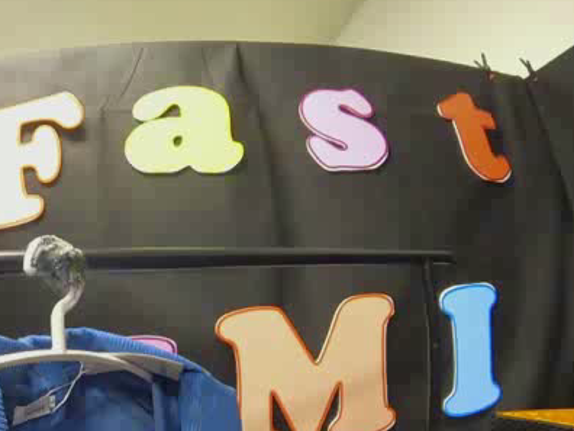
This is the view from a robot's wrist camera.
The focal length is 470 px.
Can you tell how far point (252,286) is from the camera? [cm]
76.4 centimetres
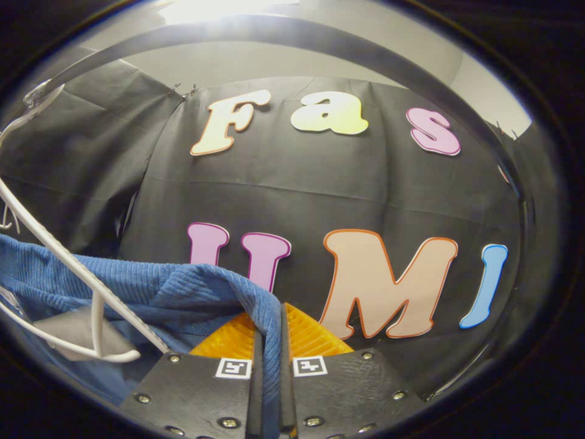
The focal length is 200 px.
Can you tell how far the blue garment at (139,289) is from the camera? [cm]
10.6 centimetres
